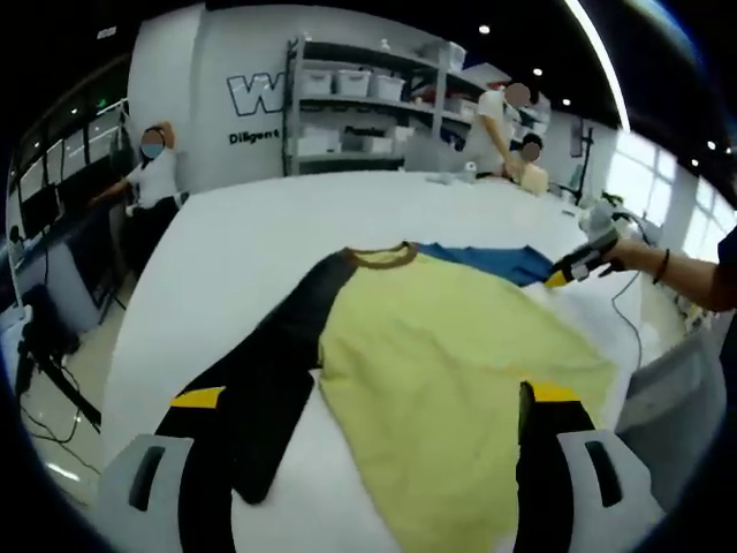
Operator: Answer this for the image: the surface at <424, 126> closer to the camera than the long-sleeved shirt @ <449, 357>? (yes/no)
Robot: No
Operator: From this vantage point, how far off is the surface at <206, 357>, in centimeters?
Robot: 21.7 centimeters
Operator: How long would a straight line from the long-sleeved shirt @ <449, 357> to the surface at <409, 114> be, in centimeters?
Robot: 328.4 centimeters
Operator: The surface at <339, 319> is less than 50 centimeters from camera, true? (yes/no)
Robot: Yes
